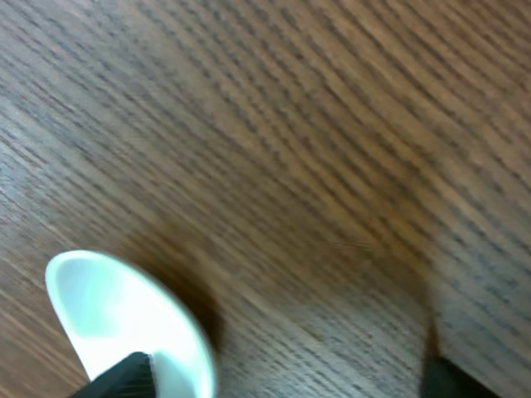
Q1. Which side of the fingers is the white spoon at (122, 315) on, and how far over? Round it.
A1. 4 centimetres to the left, approximately.

